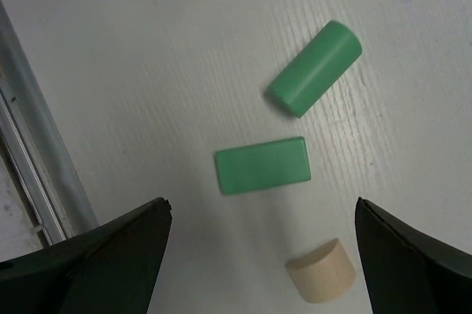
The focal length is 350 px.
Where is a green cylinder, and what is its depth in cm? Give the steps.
Location: (334, 48)
Endpoints: (281, 105), (350, 31)
Size in the image = √((350 − 281)² + (105 − 31)²) = 101 px
Actual size ≈ 6.2 cm
Distance = focal length × actual size ÷ size in the image = 350 × 6.2 ÷ 101 = 21.5 cm
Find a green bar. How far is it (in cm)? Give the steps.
Location: (277, 163)
Endpoints: (217, 174), (307, 158)
Size in the image = √((307 − 217)² + (174 − 158)²) = 91 px
Actual size ≈ 6.1 cm
Distance = focal length × actual size ÷ size in the image = 350 × 6.1 ÷ 91 = 23.5 cm
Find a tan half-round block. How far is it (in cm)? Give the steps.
Location: (322, 274)
Endpoints: (297, 287), (349, 261)
Size in the image = √((349 − 297)² + (287 − 261)²) = 58 px
Actual size ≈ 4.2 cm
Distance = focal length × actual size ÷ size in the image = 350 × 4.2 ÷ 58 = 25.3 cm
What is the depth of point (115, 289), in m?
0.099
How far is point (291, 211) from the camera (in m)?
0.247
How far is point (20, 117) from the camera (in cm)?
23.0
